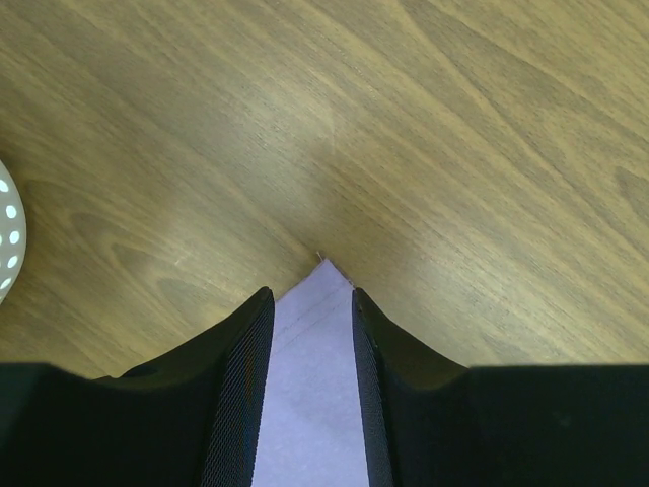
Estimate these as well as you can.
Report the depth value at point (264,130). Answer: It's about 17.6 centimetres away.
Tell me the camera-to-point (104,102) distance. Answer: About 17.7 centimetres from the camera.
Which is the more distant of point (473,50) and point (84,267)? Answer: Looks like point (84,267).
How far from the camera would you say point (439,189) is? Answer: 17.7 centimetres.
